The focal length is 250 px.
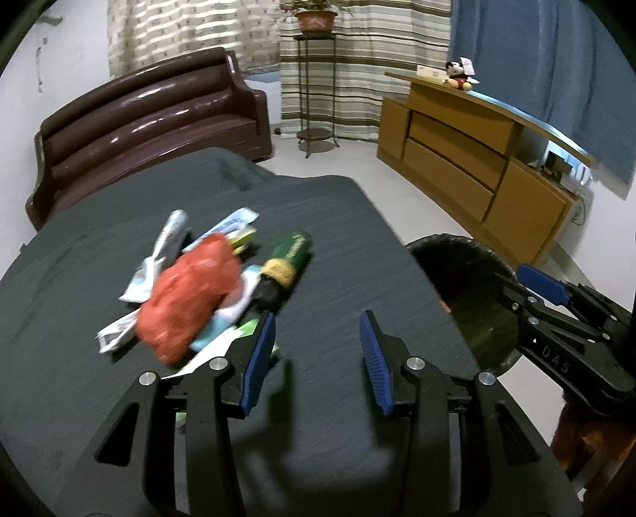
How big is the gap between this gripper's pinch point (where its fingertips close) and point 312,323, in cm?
3.3

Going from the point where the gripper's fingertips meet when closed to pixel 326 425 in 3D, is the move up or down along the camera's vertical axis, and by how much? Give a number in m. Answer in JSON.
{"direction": "down", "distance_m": 0.060}

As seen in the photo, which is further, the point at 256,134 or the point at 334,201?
the point at 256,134

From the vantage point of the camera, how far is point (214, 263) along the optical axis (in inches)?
5.80

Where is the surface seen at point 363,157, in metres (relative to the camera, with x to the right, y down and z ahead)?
(0.334, -0.741, 1.695)

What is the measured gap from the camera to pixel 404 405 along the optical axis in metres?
0.06

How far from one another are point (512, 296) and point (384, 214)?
1132 mm

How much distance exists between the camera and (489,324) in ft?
1.03

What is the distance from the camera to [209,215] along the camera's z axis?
0.816 ft

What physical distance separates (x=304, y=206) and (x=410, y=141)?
1320 mm

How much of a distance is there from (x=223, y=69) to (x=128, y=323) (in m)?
2.15

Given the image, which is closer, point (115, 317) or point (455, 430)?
point (455, 430)

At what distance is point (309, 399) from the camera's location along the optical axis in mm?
126

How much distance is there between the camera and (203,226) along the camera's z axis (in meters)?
0.24

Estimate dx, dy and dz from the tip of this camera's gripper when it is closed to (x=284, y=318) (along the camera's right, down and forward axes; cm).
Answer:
(-2.4, 0.7, 3.4)

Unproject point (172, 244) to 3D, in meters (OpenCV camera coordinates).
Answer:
(-0.133, -0.012, 0.194)

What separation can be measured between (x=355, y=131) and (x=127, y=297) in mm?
2079

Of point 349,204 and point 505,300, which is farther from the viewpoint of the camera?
point 349,204

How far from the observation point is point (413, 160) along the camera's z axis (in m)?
1.31

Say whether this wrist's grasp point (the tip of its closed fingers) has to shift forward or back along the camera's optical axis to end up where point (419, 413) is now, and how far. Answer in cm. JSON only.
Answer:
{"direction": "back", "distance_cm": 7.7}

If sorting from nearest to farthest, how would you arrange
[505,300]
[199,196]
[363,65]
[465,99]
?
[505,300], [199,196], [465,99], [363,65]

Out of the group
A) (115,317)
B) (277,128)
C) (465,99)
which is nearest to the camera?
(115,317)

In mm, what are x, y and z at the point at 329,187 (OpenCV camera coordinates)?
(12, -81, 281)

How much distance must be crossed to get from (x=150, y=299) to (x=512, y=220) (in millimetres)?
1160

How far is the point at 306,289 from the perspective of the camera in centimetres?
18.2

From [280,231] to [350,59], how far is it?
1.95 metres

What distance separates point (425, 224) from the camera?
3.792 ft
